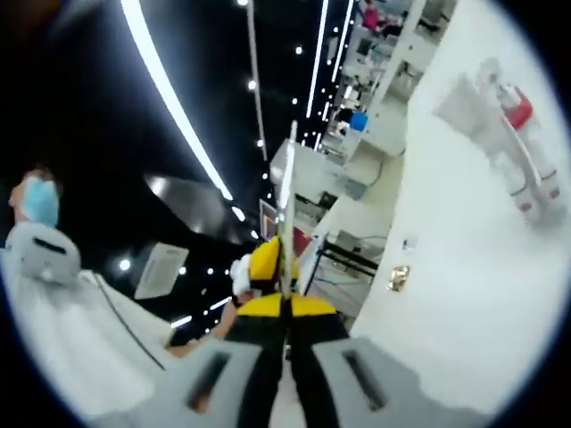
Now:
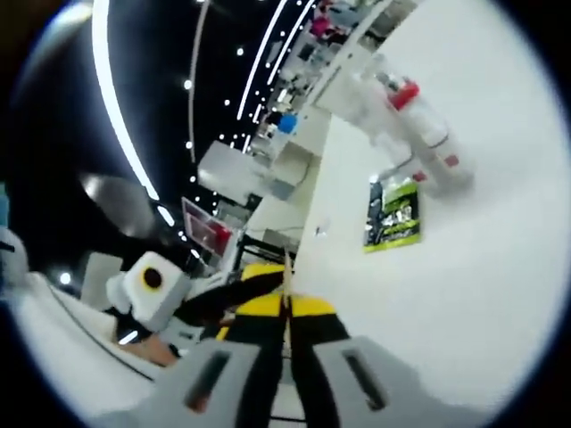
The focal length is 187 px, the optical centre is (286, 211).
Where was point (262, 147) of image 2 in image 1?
[334, 145]
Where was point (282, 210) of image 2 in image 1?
[357, 212]
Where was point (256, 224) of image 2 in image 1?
[330, 225]
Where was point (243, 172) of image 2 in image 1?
[316, 171]
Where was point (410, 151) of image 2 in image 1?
[524, 179]
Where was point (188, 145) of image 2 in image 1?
[259, 143]
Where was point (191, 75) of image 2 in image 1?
[254, 74]
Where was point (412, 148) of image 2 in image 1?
[526, 176]
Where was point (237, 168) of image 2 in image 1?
[311, 167]
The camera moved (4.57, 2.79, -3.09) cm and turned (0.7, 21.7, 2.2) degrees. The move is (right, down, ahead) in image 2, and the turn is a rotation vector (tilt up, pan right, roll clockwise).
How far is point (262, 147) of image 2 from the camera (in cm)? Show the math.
In image 1: (334, 145)
Lens distortion: small
With the camera's turn undone = (334, 145) rotated by (-0.7, -21.7, -2.2) degrees = (260, 149)
Shift in x = 260 - 262 = -2 px, too small to triangulate
Depth by eye ≈ 503.7 cm
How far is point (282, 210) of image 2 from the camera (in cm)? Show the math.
In image 1: (357, 212)
Lens distortion: small
With the camera's turn undone = (357, 212) rotated by (-0.7, -21.7, -2.2) degrees = (283, 213)
Shift in y = 213 - 210 = 3 px, too small to triangulate
Depth by eye ≈ 219.9 cm
